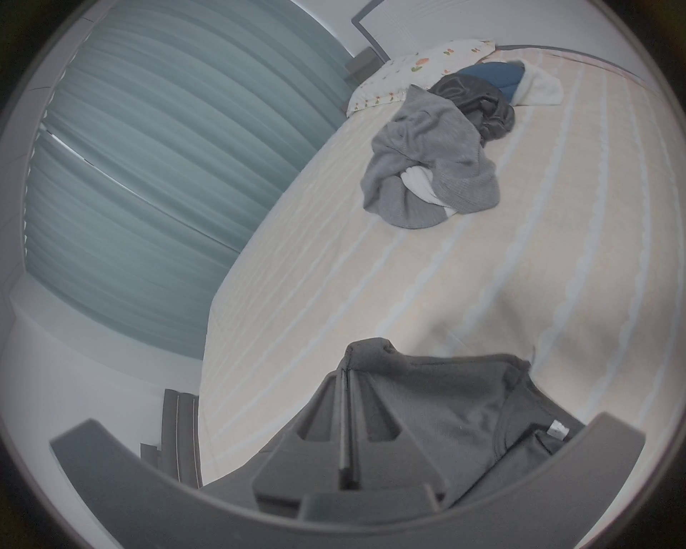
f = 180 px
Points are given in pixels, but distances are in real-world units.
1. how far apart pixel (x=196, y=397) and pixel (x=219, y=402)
around 6.0 ft
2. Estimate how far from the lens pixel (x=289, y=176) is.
around 4.0 ft
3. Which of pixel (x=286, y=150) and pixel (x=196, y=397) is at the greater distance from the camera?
pixel (x=196, y=397)
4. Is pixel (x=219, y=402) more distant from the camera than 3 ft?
no
